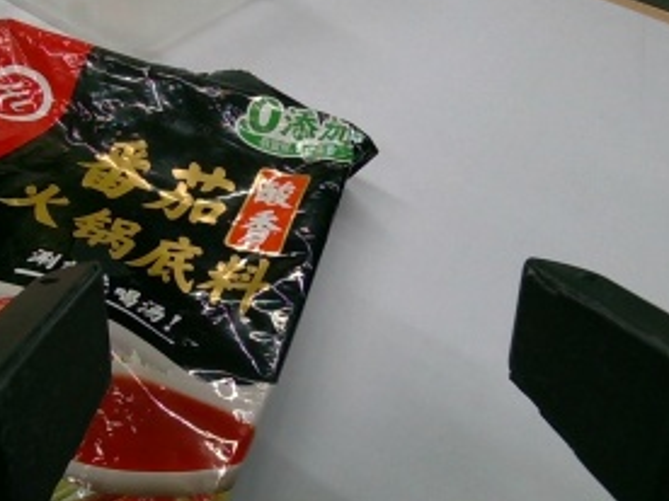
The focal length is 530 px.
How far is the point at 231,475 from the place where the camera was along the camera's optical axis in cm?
10.5

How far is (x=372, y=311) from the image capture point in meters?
0.171

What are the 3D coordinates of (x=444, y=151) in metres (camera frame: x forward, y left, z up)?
(0.231, -0.046, 0.042)

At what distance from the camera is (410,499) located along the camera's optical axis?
0.448 feet

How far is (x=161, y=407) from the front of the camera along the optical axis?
0.354ft

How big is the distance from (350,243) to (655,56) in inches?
9.77

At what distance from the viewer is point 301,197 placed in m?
0.159

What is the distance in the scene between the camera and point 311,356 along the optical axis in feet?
0.511

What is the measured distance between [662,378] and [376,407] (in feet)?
0.297

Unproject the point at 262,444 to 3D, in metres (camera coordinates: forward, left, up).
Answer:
(0.137, 0.019, -0.051)

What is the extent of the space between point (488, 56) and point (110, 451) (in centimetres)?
26.8

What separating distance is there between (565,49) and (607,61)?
0.88 inches

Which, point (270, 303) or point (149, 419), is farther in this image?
point (270, 303)

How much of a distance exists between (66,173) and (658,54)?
1.084 ft

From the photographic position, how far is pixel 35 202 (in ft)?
0.443

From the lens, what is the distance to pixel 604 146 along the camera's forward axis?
0.845ft

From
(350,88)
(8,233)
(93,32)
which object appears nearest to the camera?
(8,233)

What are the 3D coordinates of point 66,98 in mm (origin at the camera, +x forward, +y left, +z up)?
(168, 91, 52)

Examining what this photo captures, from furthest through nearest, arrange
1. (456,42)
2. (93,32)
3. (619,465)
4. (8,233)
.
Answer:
(456,42), (93,32), (8,233), (619,465)

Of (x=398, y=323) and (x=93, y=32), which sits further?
(x=93, y=32)

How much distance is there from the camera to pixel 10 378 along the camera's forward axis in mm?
58

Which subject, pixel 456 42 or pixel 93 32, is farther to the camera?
pixel 456 42
